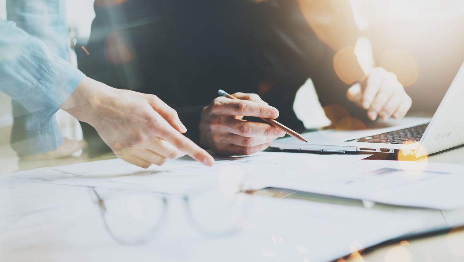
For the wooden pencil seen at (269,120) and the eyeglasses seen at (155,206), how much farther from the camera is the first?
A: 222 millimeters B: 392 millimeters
A

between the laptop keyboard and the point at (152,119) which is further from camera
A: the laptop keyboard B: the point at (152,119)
A

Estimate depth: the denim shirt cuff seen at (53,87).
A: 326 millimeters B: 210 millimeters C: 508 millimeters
C

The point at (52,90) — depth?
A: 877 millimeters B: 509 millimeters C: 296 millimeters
B

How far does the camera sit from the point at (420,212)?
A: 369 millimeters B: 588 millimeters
A

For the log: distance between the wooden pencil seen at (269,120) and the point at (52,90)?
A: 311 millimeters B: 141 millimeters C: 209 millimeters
A

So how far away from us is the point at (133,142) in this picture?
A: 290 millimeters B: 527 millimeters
B

